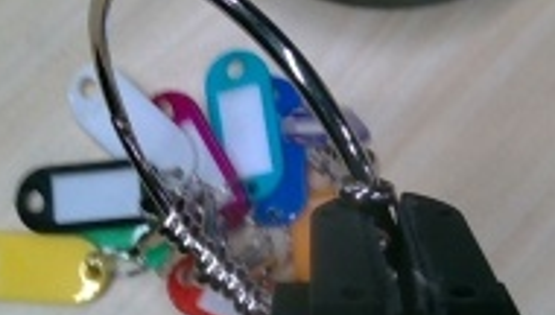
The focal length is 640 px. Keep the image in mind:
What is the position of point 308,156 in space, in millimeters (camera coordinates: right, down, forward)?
(10, 0, 202)

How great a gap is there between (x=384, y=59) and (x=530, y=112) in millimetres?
52

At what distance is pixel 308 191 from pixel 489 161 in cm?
6.1

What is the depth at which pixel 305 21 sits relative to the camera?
0.209 metres

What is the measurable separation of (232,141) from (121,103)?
35mm

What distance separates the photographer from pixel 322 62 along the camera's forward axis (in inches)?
8.22

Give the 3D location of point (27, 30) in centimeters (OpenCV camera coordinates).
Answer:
(-7.9, -4.0, 21.0)

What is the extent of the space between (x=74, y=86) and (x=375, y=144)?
0.098 metres

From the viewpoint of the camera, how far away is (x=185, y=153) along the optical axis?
197 millimetres

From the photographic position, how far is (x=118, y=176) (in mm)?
194

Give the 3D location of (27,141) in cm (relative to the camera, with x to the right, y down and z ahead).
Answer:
(-7.9, -0.5, 20.8)

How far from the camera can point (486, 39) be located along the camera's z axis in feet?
0.684

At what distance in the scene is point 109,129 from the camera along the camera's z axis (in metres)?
0.206

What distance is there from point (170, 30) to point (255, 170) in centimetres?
5.4

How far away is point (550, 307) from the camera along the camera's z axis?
20.2cm

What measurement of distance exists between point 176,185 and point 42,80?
2.22 inches

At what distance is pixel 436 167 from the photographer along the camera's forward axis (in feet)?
0.676

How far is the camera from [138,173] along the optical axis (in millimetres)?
192
